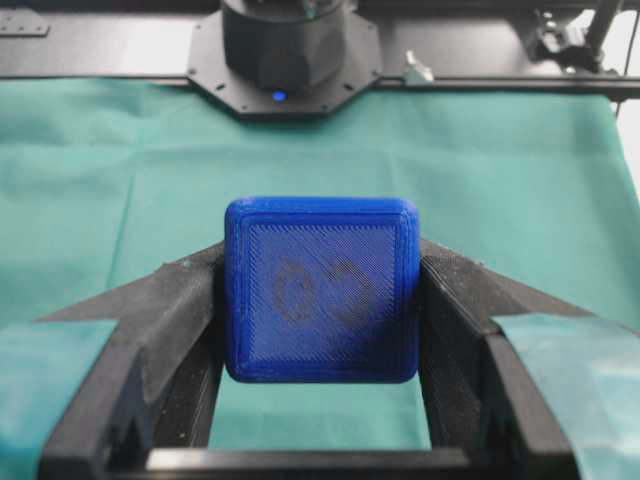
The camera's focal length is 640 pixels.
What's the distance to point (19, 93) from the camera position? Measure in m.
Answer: 0.624 m
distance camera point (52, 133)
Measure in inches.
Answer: 23.7 in
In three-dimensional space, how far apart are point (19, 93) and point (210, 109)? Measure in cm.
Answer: 18.9 cm
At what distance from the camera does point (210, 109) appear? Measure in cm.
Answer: 62.5 cm
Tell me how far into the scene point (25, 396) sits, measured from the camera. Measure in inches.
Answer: 3.5 in
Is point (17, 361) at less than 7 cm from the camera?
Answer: No
